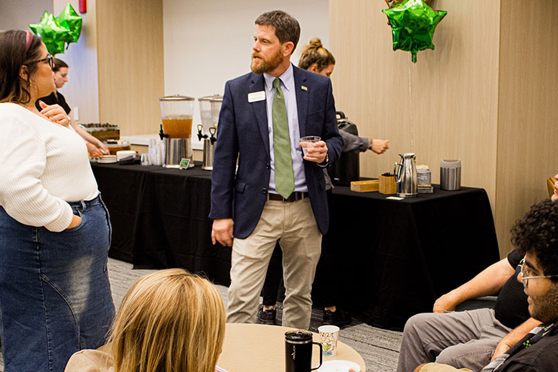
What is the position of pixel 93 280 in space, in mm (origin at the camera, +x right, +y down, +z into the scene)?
(-634, 324, 2626)

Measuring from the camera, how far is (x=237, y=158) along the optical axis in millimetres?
3810

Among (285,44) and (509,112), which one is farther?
(509,112)

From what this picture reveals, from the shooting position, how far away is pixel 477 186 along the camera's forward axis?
4.94 meters

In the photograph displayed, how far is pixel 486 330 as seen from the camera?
2.88 metres

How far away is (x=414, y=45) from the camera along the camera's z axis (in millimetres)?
4858

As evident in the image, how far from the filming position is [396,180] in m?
4.57

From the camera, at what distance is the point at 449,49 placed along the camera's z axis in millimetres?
4989

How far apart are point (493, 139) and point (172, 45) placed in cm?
493

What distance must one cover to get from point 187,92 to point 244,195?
199 inches

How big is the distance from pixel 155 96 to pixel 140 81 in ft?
0.84

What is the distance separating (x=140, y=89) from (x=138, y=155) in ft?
8.19

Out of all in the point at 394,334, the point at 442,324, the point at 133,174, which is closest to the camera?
the point at 442,324

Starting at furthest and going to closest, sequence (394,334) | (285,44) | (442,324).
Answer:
(394,334) > (285,44) > (442,324)

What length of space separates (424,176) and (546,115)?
1.13 metres

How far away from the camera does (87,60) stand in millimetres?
8622

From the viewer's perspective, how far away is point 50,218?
93.6 inches

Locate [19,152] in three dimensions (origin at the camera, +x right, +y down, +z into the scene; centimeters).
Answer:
(-78, -10, 234)

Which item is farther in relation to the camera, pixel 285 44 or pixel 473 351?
pixel 285 44

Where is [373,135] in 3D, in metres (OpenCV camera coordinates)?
(0.67, -0.36, 5.45)

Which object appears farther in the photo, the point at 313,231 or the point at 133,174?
the point at 133,174

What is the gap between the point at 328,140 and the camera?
3853 mm

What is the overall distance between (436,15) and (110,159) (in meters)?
2.94
